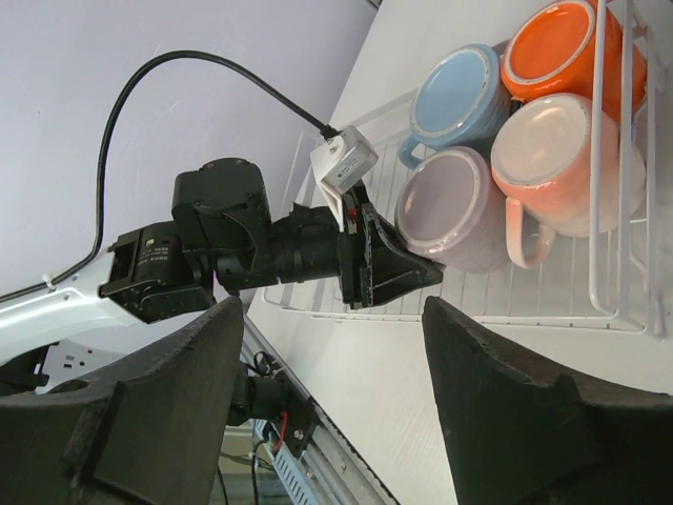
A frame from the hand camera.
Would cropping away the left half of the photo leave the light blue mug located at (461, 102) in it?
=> Yes
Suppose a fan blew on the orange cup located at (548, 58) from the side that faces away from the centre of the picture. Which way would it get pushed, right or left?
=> Left
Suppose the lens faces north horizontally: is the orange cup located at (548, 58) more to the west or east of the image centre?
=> East
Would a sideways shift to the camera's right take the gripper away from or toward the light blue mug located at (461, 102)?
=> Toward
